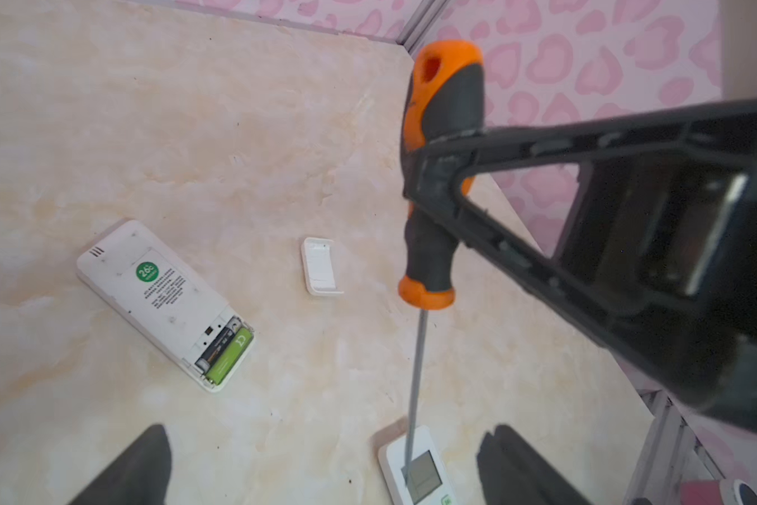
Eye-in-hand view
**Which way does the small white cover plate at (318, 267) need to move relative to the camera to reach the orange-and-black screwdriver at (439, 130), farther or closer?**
closer

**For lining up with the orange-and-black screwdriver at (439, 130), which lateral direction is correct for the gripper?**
right

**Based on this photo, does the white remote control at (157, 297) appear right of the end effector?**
no

